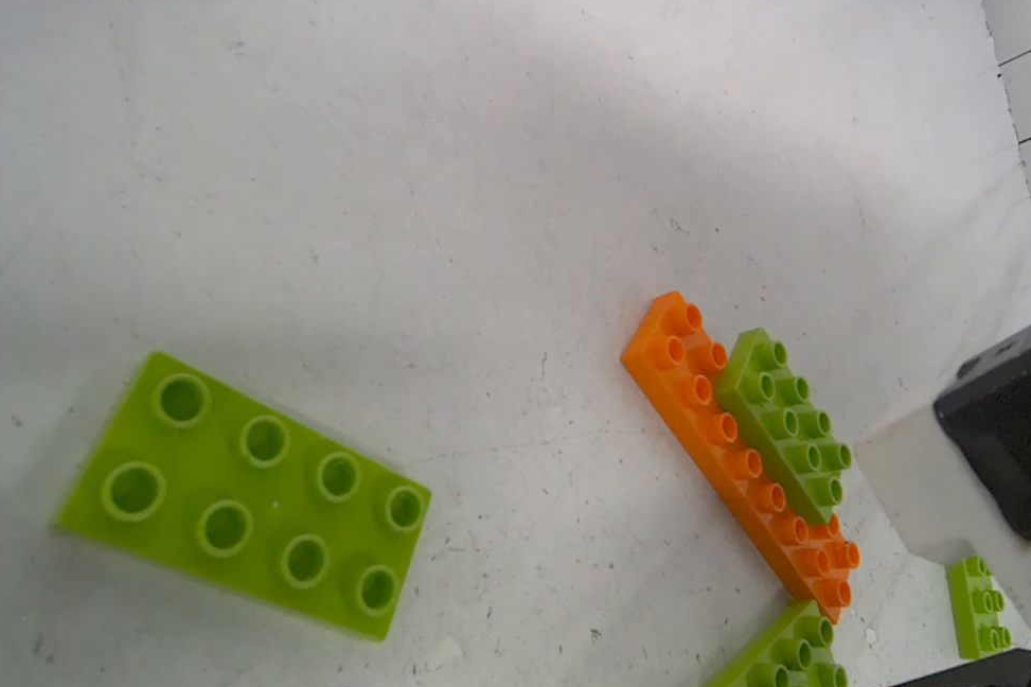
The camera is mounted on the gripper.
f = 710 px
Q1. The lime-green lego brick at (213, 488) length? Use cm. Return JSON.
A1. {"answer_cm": 6.3}

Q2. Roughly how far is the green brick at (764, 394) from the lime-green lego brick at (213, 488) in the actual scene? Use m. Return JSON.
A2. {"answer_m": 0.170}

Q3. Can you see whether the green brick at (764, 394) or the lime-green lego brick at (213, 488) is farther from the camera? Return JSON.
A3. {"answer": "green brick"}

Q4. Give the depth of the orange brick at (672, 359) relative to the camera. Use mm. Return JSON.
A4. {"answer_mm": 225}

